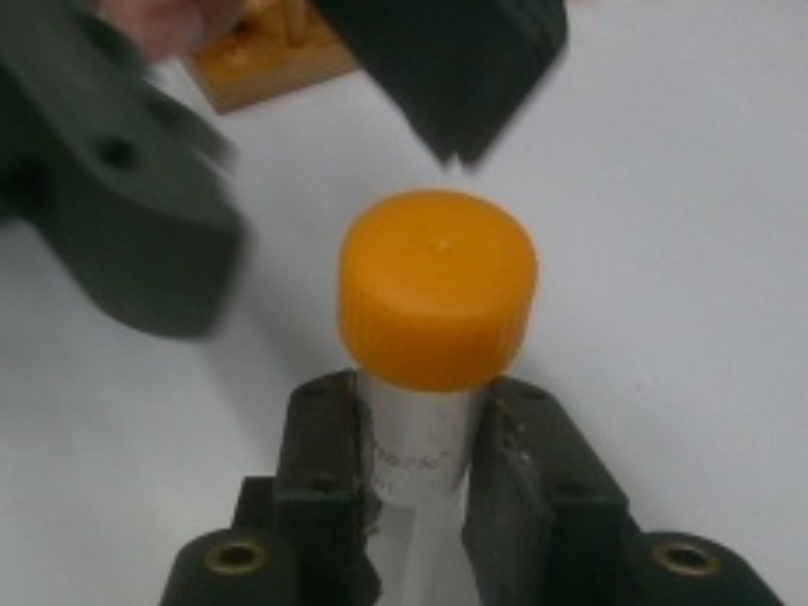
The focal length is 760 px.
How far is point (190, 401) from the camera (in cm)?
24.8
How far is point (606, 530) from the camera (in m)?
0.073
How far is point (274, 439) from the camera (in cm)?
23.8
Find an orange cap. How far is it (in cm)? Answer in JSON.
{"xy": [438, 267], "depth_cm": 6.2}
